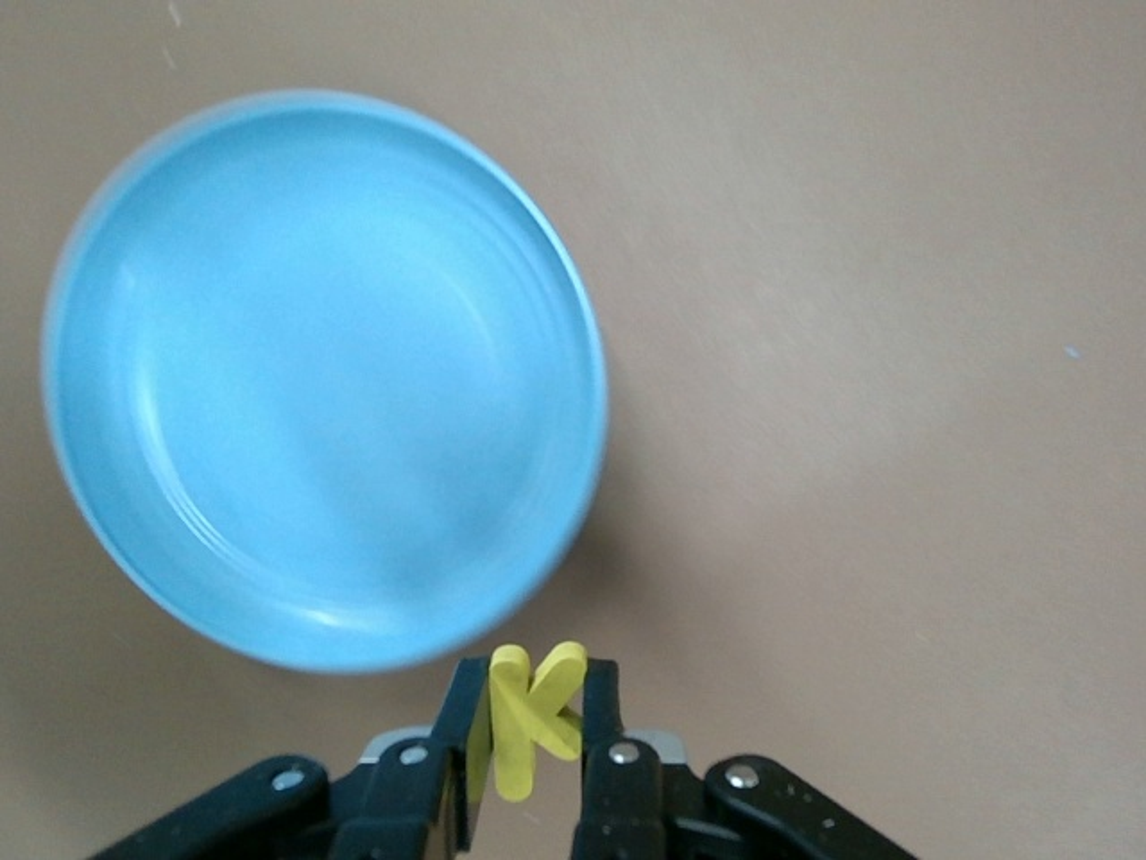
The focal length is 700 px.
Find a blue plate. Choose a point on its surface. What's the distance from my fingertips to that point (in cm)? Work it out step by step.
Where the fingertips would meet: pixel (535, 700), depth ≈ 16.4 cm
Blue plate: pixel (324, 366), depth ≈ 25.8 cm
Forward = object depth - fingertip depth = 25.8 - 16.4 = 9.4 cm
Right of the fingertips ≈ -8.4 cm
Down from the fingertips ≈ -8.9 cm
Total distance = sqrt(forward^2 + right^2 + down^2) = sqrt(9.4^2 + (-8.4)^2 + (-8.9)^2) = 15.4 cm
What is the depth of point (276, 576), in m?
0.27
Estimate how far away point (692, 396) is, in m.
0.26
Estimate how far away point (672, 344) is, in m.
0.26
